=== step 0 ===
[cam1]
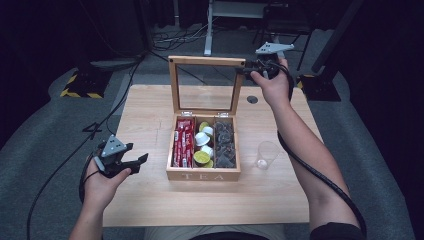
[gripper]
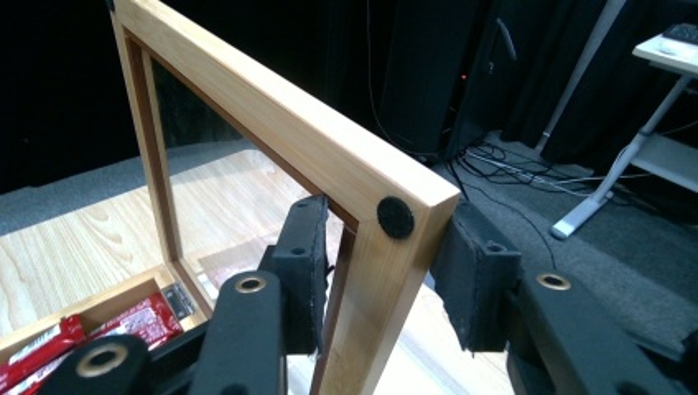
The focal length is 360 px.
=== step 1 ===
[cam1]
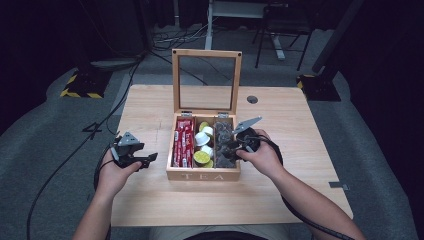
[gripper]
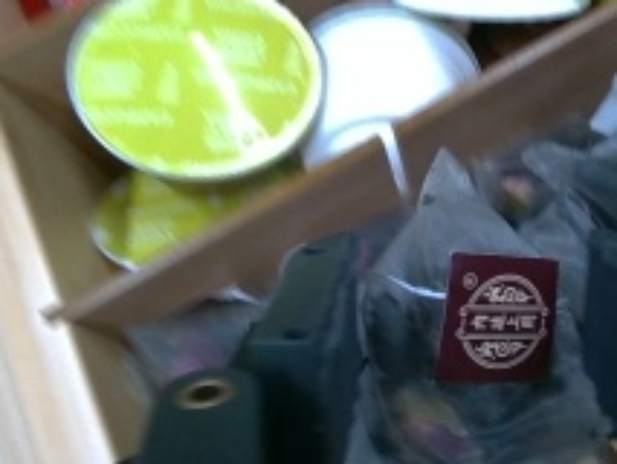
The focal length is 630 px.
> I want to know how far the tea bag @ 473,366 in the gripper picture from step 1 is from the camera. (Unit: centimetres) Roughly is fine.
10 centimetres
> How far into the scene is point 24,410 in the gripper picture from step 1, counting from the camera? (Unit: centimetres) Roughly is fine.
20 centimetres
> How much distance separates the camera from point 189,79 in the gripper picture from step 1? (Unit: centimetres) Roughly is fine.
14 centimetres
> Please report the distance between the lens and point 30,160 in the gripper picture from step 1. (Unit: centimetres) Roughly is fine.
15 centimetres
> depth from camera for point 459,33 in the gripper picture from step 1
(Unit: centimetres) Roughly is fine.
15 centimetres
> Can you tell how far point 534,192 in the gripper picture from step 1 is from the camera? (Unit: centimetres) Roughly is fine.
12 centimetres
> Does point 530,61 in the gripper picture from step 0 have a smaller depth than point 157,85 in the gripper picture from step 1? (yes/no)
no
